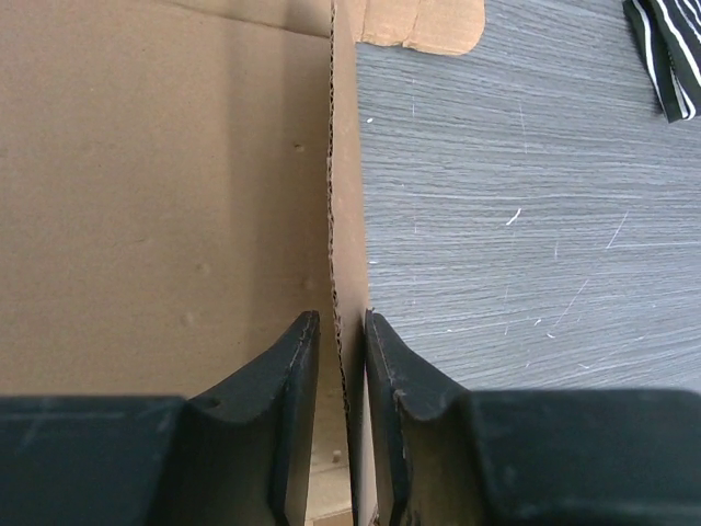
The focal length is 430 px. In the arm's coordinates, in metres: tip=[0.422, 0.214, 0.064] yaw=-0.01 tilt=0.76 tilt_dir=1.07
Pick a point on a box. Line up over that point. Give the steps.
Box: pixel (181, 196)
Going straight down, the gripper lands at: (338, 319)
Error right in the picture ≈ -0.046 m
Error up in the picture ≈ 0.041 m
Picture right, in the arm's axes = (cos(yaw), sin(yaw)) = (cos(-0.01), sin(-0.01)) = (1.000, -0.010)
Picture up, in the arm's axes = (-sin(yaw), cos(yaw)) = (0.010, 1.000)
Move = error right × picture right + error up × picture up = -0.046 × (1.000, -0.010) + 0.041 × (0.010, 1.000) = (-0.046, 0.041) m
New position = tip + move = (0.422, 0.214) + (-0.046, 0.041) = (0.376, 0.255) m
Distance to move = √((-0.046)² + 0.041²) = 0.062 m
Lined up before moving (within 0.02 m)? 0.062 ≥ 0.02, so no
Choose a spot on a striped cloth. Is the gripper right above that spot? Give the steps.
Striped cloth: pixel (665, 24)
Going straight down, the gripper lands at: (338, 319)
Error right in the picture ≈ 0.212 m
Error up in the picture ≈ 0.130 m
Picture right, in the arm's axes = (cos(yaw), sin(yaw)) = (cos(-0.01), sin(-0.01)) = (1.000, -0.010)
Picture up, in the arm's axes = (-sin(yaw), cos(yaw)) = (0.010, 1.000)
Move = error right × picture right + error up × picture up = 0.212 × (1.000, -0.010) + 0.130 × (0.010, 1.000) = (0.213, 0.128) m
New position = tip + move = (0.422, 0.214) + (0.213, 0.128) = (0.635, 0.342) m
Distance to move = √(0.213² + 0.128²) = 0.249 m
Lined up (within 0.02 m)? 0.249 ≥ 0.02, so no
